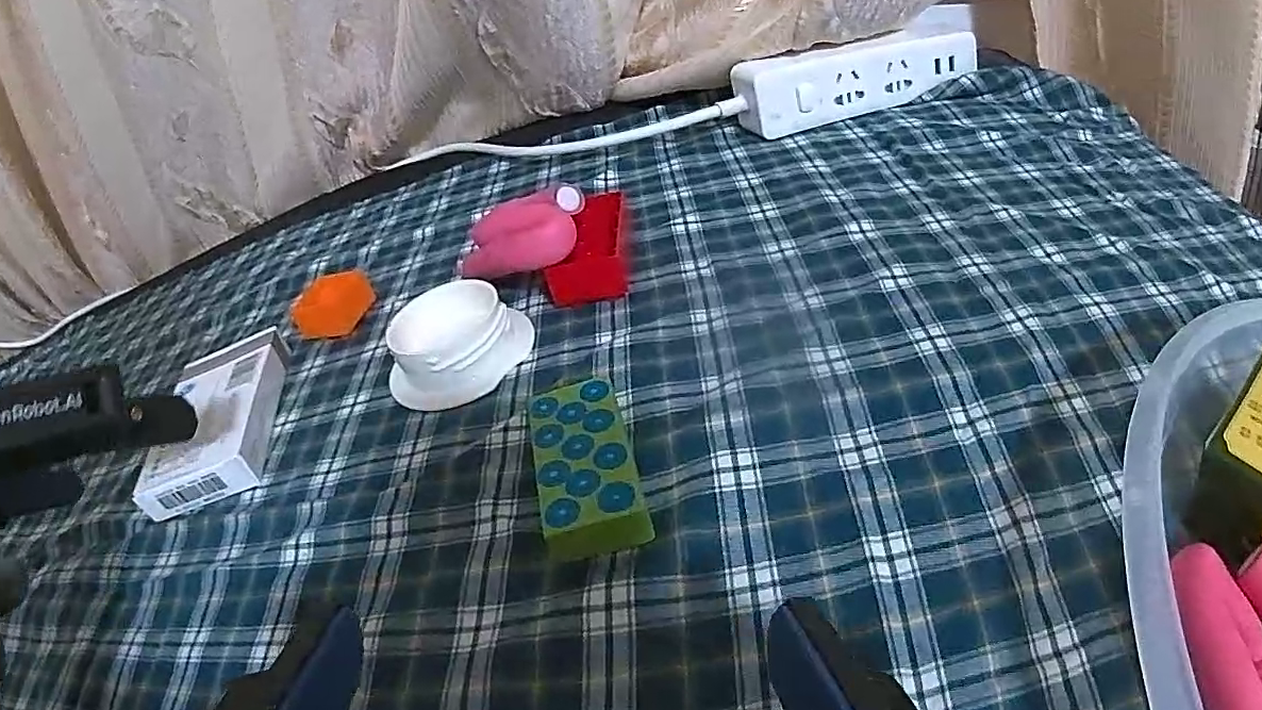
How wide is the green dotted block from the gripper's point of view? -> 0.029 m
Looking at this photo, is the green dotted block or the white power strip farther from where the picture was taken? -> the white power strip
What is the distance between the white power strip at x=853, y=85 and the green dotted block at x=590, y=468, measured point to point? -> 0.315 m
